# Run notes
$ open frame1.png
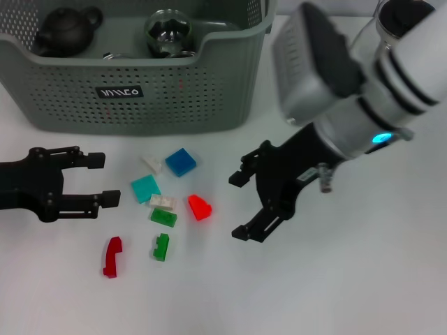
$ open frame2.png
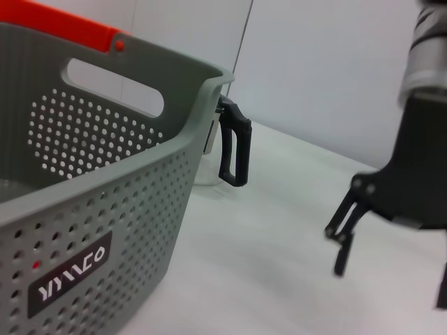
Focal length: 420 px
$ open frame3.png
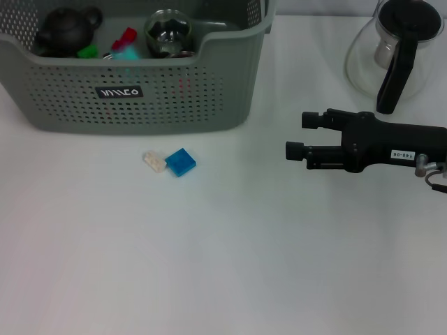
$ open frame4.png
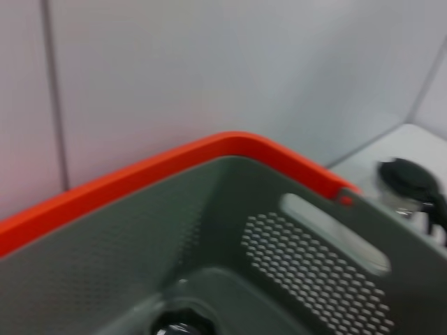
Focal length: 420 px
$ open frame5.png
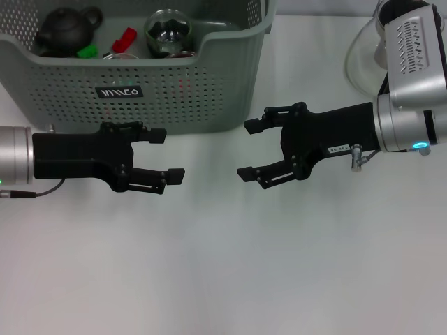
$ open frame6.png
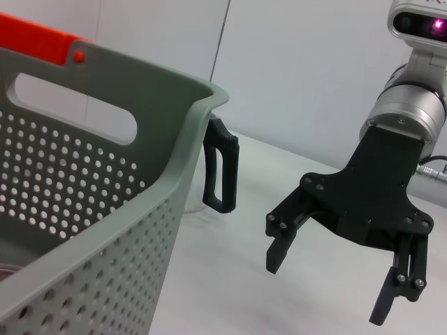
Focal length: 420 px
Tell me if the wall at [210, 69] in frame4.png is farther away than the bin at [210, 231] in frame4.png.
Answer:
no
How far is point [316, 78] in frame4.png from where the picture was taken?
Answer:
21.7 in
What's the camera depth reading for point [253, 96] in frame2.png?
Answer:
37.8 in
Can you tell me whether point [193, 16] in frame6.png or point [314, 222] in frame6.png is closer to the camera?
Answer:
point [314, 222] in frame6.png
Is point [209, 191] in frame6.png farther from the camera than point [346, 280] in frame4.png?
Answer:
yes
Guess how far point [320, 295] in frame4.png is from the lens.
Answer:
17.3 in
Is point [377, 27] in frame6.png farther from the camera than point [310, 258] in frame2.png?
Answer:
yes
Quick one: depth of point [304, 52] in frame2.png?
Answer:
35.0 in
